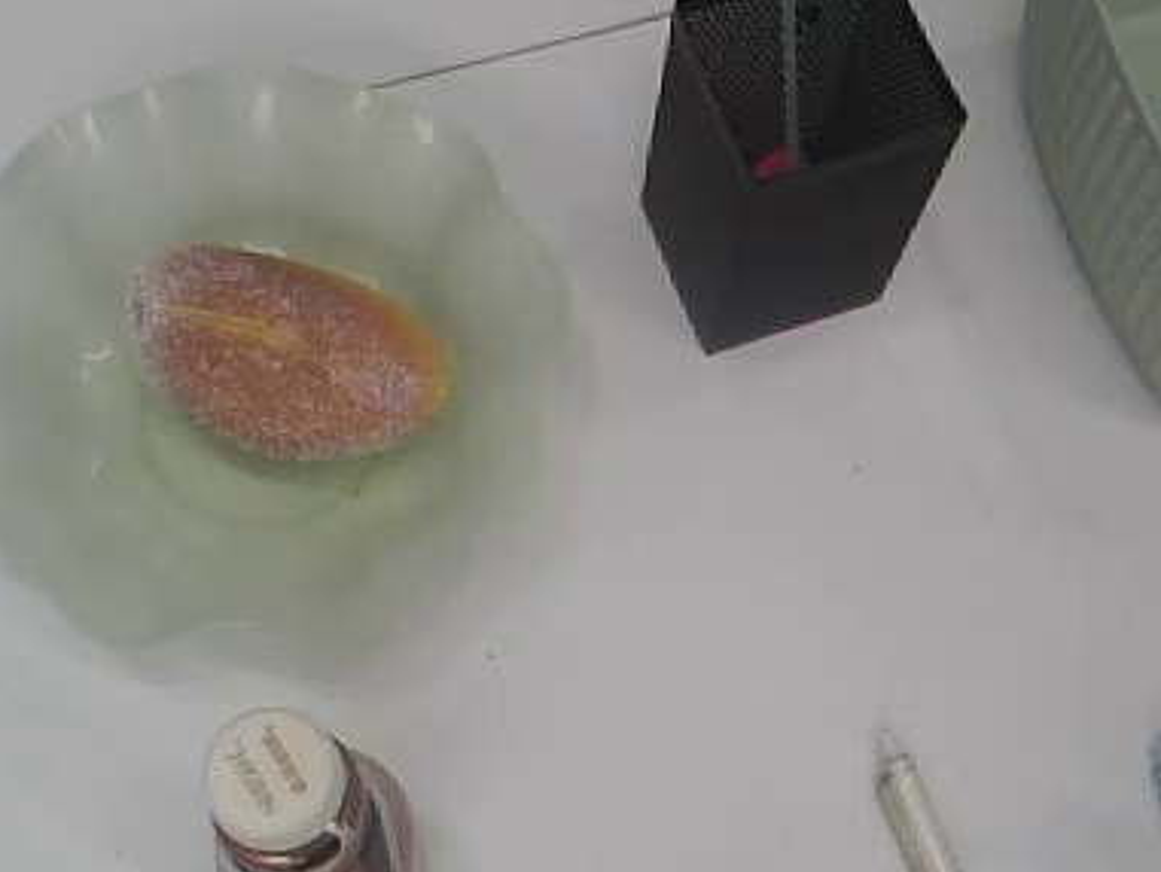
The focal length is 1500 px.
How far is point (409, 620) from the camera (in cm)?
52.8
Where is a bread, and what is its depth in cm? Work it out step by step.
Location: (294, 361)
Opposite edges: (131, 317), (442, 406)
Size in the image = sqrt((442 - 131)**2 + (406 - 317)**2) = 323 px
True size ~ 11.1 cm
Depth = focal length * true size / size in the image = 1500 * 11.1 / 323 = 51.5 cm
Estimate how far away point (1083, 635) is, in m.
0.525
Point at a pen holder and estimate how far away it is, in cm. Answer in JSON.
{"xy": [781, 251], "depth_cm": 50.2}
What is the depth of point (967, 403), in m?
0.553
